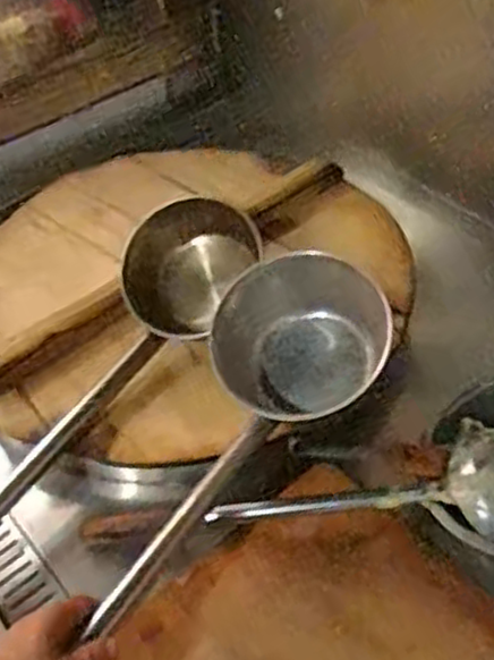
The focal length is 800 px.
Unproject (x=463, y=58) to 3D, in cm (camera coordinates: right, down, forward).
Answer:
(27.3, -34.1, 97.5)

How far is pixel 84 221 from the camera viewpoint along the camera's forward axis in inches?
45.99

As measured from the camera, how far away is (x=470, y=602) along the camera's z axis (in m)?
0.72

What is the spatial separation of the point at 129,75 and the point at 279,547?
86.8 cm

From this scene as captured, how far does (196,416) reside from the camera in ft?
2.83

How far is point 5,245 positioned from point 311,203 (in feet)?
1.37

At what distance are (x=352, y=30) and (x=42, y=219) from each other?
51.4 centimetres

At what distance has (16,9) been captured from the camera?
1.23m

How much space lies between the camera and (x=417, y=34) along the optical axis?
100.9cm

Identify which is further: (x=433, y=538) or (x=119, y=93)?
(x=119, y=93)

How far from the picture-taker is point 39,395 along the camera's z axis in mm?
899

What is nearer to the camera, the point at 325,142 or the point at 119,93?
the point at 325,142

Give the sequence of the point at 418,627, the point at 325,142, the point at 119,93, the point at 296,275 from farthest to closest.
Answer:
the point at 119,93 → the point at 325,142 → the point at 296,275 → the point at 418,627

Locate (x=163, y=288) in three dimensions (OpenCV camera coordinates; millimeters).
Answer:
(-104, -53, 1006)

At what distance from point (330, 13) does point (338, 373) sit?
54.3 centimetres

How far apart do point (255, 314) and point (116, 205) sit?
1.358ft

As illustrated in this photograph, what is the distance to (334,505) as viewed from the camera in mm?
780

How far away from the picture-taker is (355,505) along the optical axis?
0.78 meters

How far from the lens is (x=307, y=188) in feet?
3.59

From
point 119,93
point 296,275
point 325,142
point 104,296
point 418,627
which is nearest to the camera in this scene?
point 418,627

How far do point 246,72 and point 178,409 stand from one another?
681mm

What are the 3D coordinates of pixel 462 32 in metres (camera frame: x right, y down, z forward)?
(0.265, -0.366, 0.952)

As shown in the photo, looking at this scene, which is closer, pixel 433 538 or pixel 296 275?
pixel 433 538
